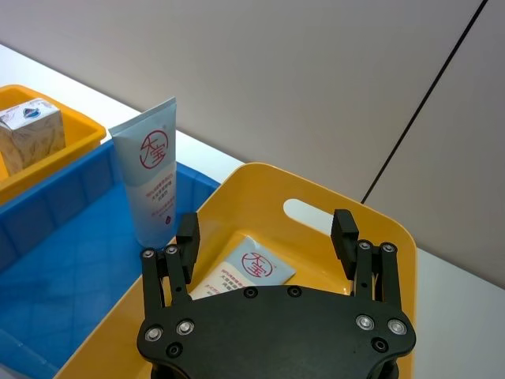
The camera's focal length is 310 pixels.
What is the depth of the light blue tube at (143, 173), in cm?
31.6
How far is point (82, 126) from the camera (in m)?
0.416
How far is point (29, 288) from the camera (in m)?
0.324
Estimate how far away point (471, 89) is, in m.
0.325
